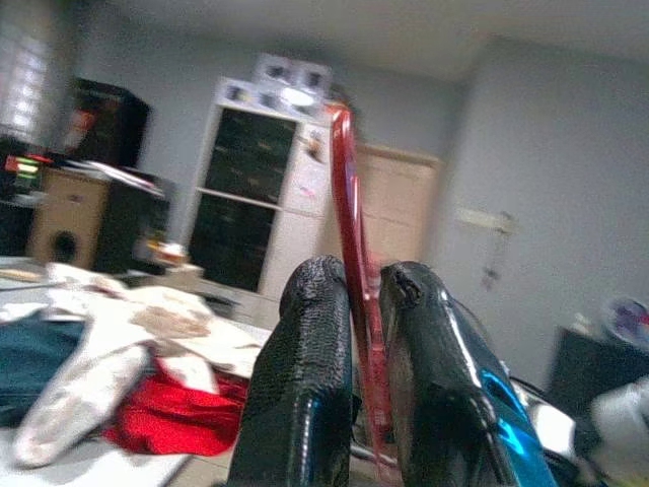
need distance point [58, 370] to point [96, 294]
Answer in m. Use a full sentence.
The distance from point [58, 370] to point [96, 294] is 0.155m.
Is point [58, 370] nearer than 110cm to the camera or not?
Yes
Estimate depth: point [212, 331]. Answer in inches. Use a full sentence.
Point [212, 331] sits 32.1in from the camera.
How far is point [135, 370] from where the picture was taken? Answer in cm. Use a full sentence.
The camera sees point [135, 370] at a depth of 58.2cm.
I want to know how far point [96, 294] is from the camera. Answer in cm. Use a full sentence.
Seen from the camera, point [96, 294] lies at a depth of 68.4cm.
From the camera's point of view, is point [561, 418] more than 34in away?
No
